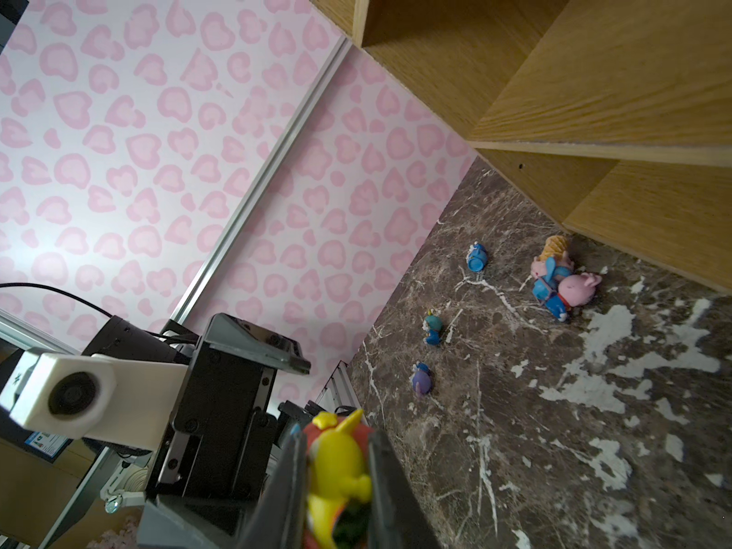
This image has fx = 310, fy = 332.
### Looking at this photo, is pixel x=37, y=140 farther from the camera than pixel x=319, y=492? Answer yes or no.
yes

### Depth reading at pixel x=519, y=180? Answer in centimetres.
37

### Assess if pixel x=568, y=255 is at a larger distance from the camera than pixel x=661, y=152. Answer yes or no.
yes

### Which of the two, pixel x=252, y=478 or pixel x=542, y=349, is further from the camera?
pixel x=542, y=349

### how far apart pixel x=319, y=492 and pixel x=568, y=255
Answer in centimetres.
37

